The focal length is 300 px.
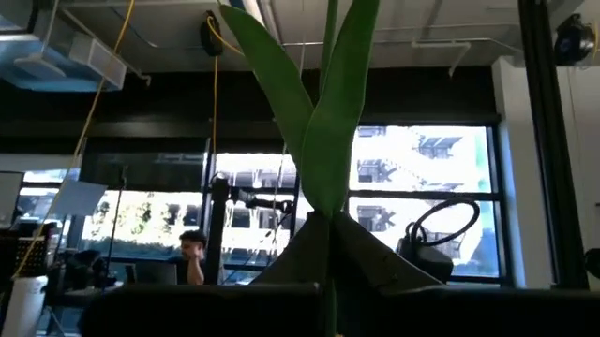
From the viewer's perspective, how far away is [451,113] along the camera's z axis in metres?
3.143

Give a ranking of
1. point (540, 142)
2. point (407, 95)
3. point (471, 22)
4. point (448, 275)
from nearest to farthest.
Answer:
1. point (448, 275)
2. point (540, 142)
3. point (471, 22)
4. point (407, 95)

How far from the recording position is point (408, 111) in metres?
3.196

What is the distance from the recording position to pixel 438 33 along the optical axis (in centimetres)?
277.6

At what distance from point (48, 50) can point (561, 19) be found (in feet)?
13.713

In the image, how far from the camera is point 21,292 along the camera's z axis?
1.513m

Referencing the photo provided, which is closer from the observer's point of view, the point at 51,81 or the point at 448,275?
the point at 448,275

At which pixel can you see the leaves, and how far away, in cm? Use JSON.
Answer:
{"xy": [330, 140], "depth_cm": 10.4}

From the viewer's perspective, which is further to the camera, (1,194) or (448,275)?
(1,194)

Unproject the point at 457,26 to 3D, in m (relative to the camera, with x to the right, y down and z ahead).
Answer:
(1.379, -1.298, 2.692)

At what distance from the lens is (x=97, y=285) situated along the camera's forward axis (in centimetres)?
208.1

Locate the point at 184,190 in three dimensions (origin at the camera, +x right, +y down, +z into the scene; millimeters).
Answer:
(-1284, 205, 3280)

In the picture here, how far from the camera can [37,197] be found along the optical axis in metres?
3.184

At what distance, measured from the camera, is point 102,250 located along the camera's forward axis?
126.20 inches

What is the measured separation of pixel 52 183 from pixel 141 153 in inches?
37.36

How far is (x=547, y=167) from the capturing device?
0.507 meters

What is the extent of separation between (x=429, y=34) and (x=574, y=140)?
1.614 m

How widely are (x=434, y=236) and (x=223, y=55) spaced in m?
2.848
